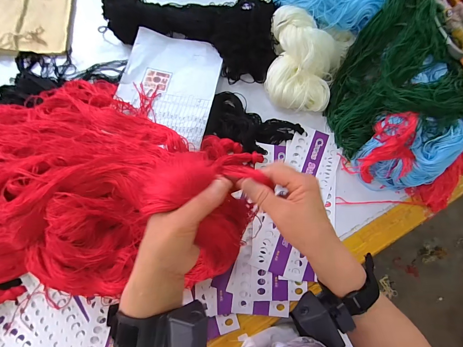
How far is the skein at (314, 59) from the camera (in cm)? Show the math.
Edges: (312, 17), (276, 106)
Actual size ≈ 15.4 cm
Size in pixels = √((312 - 276)² + (106 - 17)²) = 96 px
Focal length ≈ 250 px
Depth = focal length · actual size / size in pixels = 250 · 15.4 / 96 = 40.1 cm
